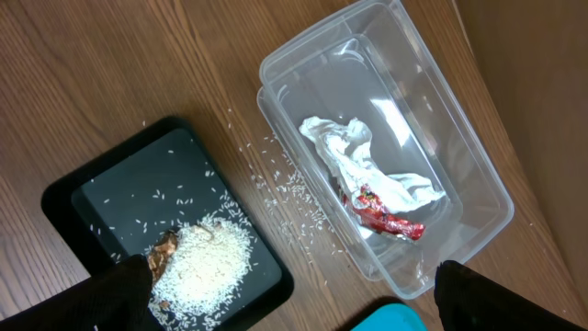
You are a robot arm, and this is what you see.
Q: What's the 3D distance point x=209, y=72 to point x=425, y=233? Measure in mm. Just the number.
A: 393
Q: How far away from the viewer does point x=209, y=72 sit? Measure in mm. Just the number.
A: 398
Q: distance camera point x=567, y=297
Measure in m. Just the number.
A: 0.511
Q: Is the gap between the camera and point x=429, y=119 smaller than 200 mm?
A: no
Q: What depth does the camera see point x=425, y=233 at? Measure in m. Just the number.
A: 0.453
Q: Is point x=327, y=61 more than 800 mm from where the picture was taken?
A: no
